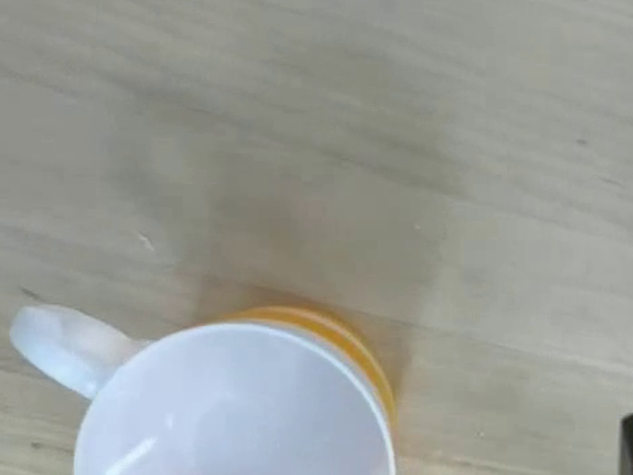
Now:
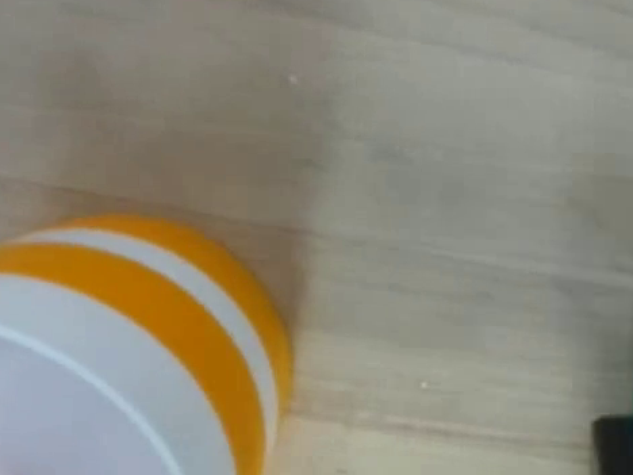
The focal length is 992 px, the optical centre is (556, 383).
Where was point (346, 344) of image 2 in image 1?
[432, 403]
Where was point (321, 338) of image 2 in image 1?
[415, 398]
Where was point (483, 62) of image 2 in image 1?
[538, 224]
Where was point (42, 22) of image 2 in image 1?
[263, 183]
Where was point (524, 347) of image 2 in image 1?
[551, 411]
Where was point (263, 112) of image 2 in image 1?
[395, 247]
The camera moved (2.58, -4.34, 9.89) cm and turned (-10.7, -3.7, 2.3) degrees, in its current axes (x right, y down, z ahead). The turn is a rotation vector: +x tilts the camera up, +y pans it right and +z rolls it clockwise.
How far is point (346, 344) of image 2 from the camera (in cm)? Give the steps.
Same point in image 1: (432, 403)
Lens distortion: small
Corrected for the turn = (432, 403) rotated by (10.7, 3.7, -2.3) degrees = (493, 220)
Parallax in x = 493 − 346 = 147 px
Pixels from centre = 493 − 556 = -63 px
Depth = (focal length × move right − pixels from centre × move ahead) / parallax = (992 × 2.58 − (-63) × 9.89) / 147 = (2559.36 − (-623.07)) / 147 = 3182.43 / 147 = 21.6 cm
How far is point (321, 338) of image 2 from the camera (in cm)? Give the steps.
Same point in image 1: (415, 398)
Lens distortion: small
Corrected for the turn = (415, 398) rotated by (10.7, 3.7, -2.3) degrees = (475, 216)
Parallax in x = 475 − 321 = 154 px
Pixels from centre = 475 − 556 = -81 px
Depth = (focal length × move right − pixels from centre × move ahead) / parallax = (992 × 2.58 − (-81) × 9.89) / 154 = (2559.36 − (-801.09)) / 154 = 3360.45 / 154 = 21.8 cm
